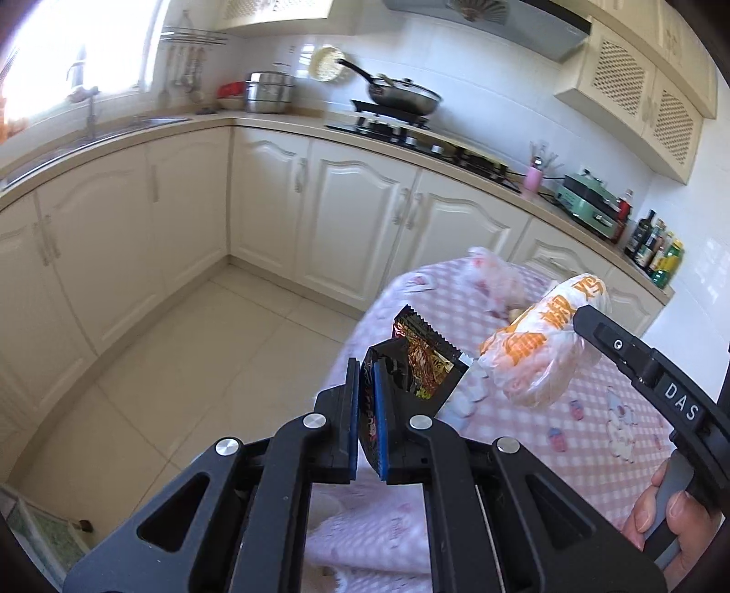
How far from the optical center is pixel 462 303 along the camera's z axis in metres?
0.36

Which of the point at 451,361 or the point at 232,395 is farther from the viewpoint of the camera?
the point at 232,395

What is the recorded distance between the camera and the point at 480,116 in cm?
110.7

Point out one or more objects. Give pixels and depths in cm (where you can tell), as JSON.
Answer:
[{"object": "steel pot", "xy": [269, 91], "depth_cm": 111.2}, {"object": "white plastic bag", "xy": [545, 347], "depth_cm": 14.7}, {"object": "wok", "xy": [404, 98], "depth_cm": 90.9}, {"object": "dark snack wrapper", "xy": [413, 365], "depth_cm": 15.0}, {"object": "table", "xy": [616, 411]}]

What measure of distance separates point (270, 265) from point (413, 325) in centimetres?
125.7

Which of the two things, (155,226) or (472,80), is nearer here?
(155,226)

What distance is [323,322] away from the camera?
1268 mm

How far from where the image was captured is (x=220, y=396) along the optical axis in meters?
0.86

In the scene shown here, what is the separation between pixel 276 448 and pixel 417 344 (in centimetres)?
10.7

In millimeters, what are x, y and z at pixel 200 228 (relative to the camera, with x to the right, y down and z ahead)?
(-724, -303, 1075)

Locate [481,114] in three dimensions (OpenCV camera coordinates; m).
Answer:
(0.577, -0.903, 1.100)

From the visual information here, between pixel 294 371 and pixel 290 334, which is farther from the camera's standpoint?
pixel 290 334

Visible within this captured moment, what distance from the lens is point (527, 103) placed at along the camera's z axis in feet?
3.20

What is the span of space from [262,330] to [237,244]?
488 mm

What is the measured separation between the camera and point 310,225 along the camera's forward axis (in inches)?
43.90

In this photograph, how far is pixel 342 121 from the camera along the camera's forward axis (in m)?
1.31

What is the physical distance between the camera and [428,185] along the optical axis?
875mm

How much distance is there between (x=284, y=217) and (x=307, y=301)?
422 mm
